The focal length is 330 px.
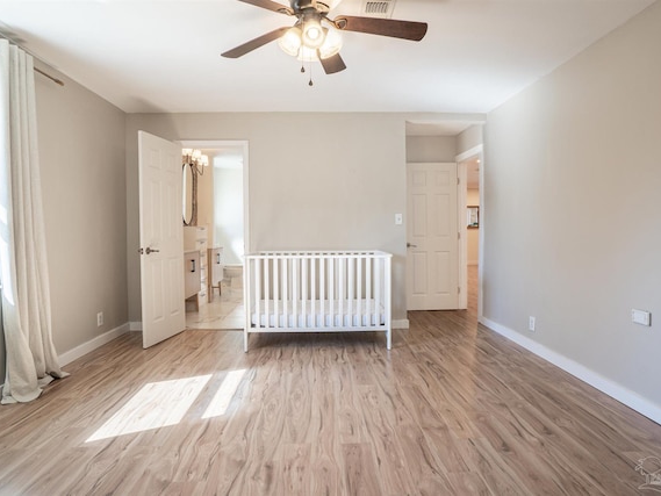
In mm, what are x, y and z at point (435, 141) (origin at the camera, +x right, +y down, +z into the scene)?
(1430, -1463, 4515)

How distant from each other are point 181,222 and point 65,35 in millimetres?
1838

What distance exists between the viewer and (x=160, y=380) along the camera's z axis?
240 centimetres

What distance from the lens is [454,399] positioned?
211 cm

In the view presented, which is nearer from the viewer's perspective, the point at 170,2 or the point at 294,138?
the point at 170,2

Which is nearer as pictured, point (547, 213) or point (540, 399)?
point (540, 399)

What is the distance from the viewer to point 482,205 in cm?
379

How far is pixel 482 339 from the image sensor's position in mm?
3276

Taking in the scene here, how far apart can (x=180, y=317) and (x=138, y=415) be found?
1.73m

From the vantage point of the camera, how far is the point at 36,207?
7.42ft

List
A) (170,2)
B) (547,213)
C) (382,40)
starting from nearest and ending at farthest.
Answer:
1. (170,2)
2. (382,40)
3. (547,213)

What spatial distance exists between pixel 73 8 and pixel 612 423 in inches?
153

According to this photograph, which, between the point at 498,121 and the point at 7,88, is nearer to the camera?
the point at 7,88

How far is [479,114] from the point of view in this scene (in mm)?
3724

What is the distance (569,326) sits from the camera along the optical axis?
8.35 ft

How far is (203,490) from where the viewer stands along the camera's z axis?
1.35 meters

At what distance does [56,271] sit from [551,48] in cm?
410

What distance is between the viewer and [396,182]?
3.69 meters

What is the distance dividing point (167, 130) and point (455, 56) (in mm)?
2985

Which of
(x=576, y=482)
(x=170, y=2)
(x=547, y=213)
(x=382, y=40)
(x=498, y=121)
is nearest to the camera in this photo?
(x=576, y=482)

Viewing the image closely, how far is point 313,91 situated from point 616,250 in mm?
2658

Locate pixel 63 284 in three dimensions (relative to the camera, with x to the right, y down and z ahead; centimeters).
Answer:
(-220, 30, 270)

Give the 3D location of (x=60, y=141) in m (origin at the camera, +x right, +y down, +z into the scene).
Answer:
(-2.20, -0.87, 2.67)
